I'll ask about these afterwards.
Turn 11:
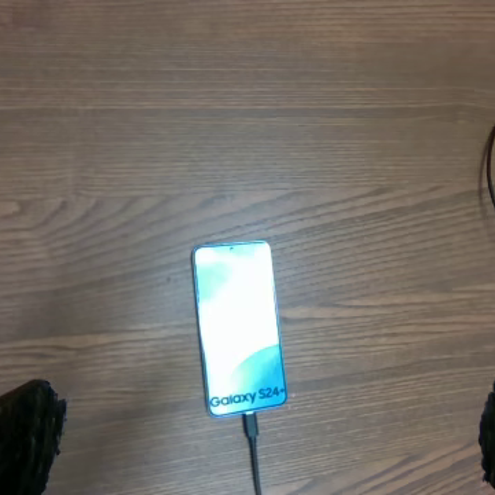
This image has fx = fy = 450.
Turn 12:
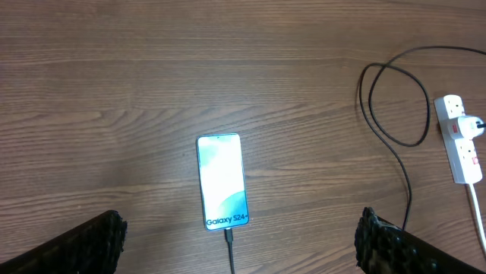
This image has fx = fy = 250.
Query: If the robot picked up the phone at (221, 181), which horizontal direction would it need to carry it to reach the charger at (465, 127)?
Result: right
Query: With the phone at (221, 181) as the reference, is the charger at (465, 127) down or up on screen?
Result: up
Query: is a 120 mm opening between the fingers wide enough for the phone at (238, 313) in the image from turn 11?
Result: yep
